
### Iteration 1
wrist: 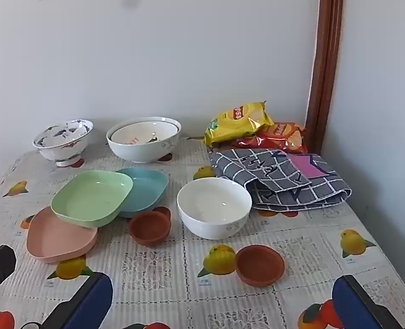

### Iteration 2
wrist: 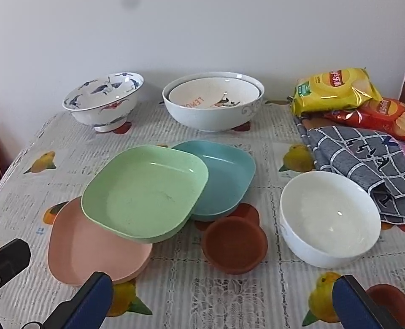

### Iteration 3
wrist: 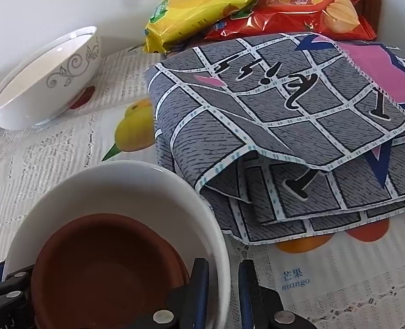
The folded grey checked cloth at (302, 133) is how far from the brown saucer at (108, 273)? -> about 14 centimetres
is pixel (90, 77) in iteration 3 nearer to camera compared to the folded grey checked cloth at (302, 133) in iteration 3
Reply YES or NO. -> NO
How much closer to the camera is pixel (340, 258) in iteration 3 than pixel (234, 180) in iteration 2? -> 24 centimetres
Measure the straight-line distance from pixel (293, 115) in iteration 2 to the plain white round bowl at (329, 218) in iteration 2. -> about 30 centimetres
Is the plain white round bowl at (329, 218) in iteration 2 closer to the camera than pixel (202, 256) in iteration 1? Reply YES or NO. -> YES
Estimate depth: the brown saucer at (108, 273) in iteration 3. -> about 12 centimetres
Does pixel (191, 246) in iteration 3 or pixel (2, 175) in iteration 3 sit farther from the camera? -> pixel (2, 175) in iteration 3
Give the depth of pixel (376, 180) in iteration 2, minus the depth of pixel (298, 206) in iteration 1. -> -21 centimetres
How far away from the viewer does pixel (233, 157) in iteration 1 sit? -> about 58 centimetres
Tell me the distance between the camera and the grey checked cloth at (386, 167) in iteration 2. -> about 35 centimetres
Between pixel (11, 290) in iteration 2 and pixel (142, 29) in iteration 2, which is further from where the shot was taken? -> pixel (142, 29) in iteration 2
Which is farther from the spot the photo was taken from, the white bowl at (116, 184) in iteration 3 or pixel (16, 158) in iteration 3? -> pixel (16, 158) in iteration 3
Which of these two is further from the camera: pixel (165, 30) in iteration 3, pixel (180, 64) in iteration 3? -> pixel (165, 30) in iteration 3
